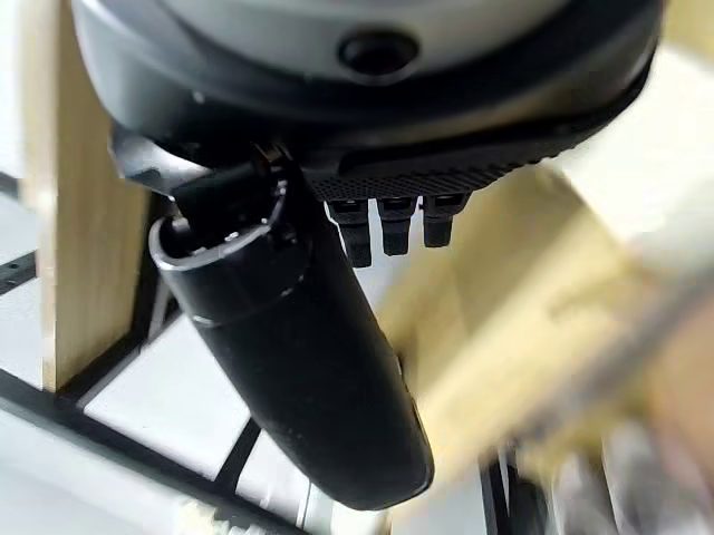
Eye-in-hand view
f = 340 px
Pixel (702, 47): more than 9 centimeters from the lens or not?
yes
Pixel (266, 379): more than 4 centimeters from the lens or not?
yes
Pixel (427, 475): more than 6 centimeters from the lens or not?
yes
